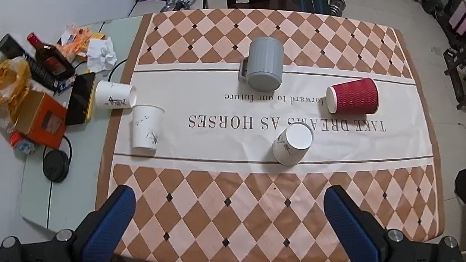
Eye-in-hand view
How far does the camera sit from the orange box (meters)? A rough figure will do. 0.43 m
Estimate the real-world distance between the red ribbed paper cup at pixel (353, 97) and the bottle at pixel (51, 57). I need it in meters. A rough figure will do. 0.78 m
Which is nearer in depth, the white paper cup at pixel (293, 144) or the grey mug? The white paper cup
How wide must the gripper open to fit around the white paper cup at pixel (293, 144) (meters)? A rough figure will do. 0.06 m
